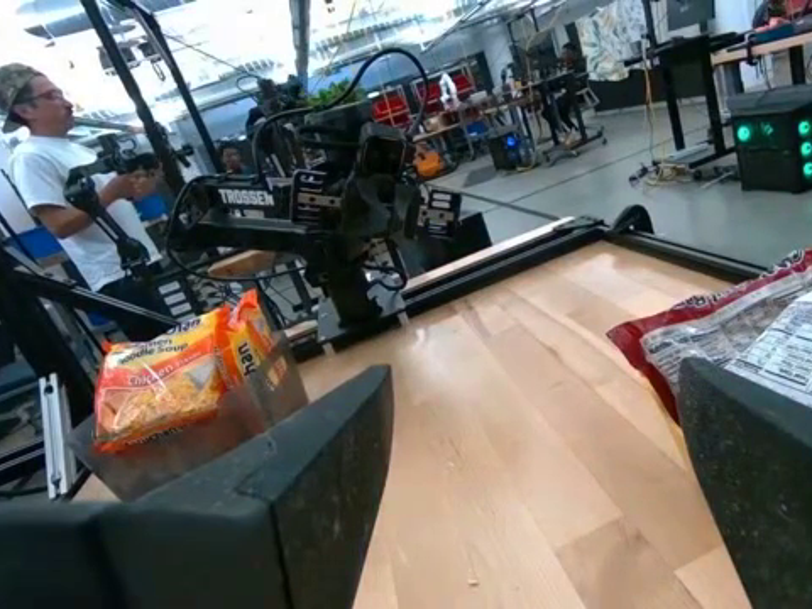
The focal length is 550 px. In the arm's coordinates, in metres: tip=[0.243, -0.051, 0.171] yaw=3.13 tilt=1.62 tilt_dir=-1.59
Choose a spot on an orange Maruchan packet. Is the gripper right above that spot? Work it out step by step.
Orange Maruchan packet: at (159, 381)
Spot straight below the gripper: below the image
Offset right in the image ≈ -0.310 m
Offset up in the image ≈ 0.312 m
Image right, in the arm's axes = (cos(yaw), sin(yaw)) = (cos(3.13), sin(3.13)) = (-1.000, 0.012)
Image up, in the arm's axes = (-sin(yaw), cos(yaw)) = (-0.012, -1.000)
Move = offset right × image right + offset up × image up = -0.310 × (-1.000, 0.012) + 0.312 × (-0.012, -1.000) = (0.306, -0.316) m
Target = tip + move = (0.243, -0.051) + (0.306, -0.316) = (0.549, -0.367) m
Length of the move = √(0.306² + (-0.316)²) = 0.440 m
Lined up (within 0.02 m)? 0.440 ≥ 0.02, so no
